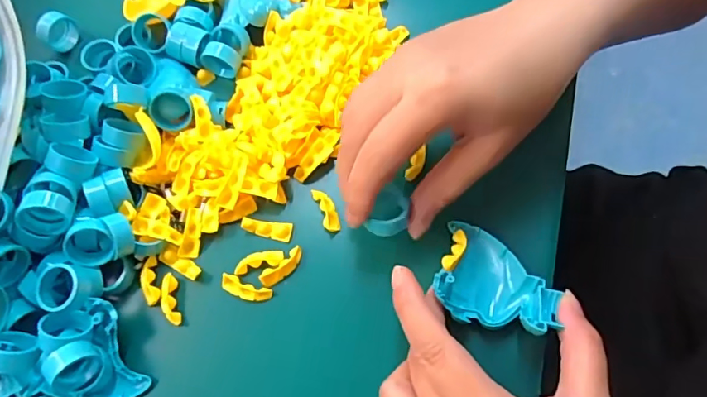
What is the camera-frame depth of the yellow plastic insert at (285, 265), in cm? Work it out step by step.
Edges: (261, 284), (302, 253)
Actual span parallel to the image plane: about 3.0 cm
Span in the image = sqrt((302 - 261)^2 + (284 - 253)^2) = 51 px
Focal length: about 500 px
Depth = focal length * actual span / span in the image = 500 * 3.0 / 51 = 29.4 cm
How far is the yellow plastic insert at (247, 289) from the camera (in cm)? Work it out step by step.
Edges: (221, 278), (271, 297)
Actual span parallel to the image plane: about 3.1 cm
Span in the image = sqrt((271 - 221)^2 + (297 - 278)^2) = 53 px
Depth = focal length * actual span / span in the image = 500 * 3.1 / 53 = 29.2 cm
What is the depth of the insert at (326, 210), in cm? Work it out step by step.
Edges: (319, 190), (335, 232)
Actual span parallel to the image plane: about 2.8 cm
Span in the image = sqrt((335 - 319)^2 + (232 - 190)^2) = 45 px
Depth = focal length * actual span / span in the image = 500 * 2.8 / 45 = 31.1 cm
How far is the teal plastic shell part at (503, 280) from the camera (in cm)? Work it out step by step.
Edges: (435, 273), (558, 307)
Actual span parallel to the image plane: about 7.1 cm
Span in the image = sqrt((558 - 435)^2 + (307 - 273)^2) = 128 px
Depth = focal length * actual span / span in the image = 500 * 7.1 / 128 = 27.7 cm
